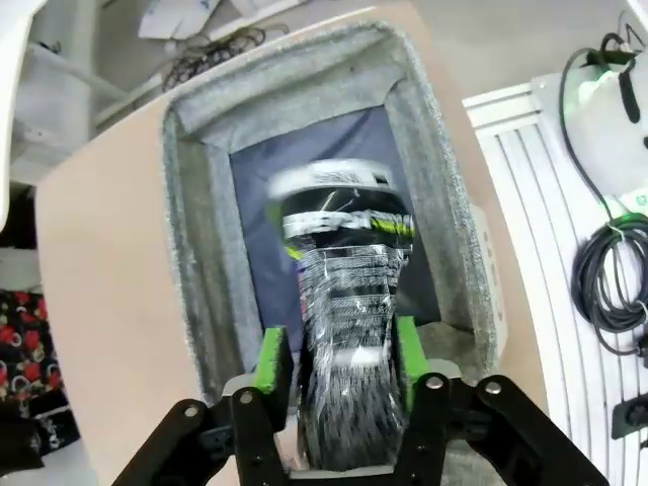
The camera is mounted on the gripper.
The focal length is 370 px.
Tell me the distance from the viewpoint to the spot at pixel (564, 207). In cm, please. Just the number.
39.7
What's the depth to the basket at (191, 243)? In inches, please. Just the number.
11.7
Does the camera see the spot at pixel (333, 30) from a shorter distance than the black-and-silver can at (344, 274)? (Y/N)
N
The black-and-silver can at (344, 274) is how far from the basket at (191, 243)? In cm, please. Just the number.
20.9
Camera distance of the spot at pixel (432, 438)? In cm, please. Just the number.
8.1
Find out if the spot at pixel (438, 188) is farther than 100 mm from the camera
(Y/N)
Y
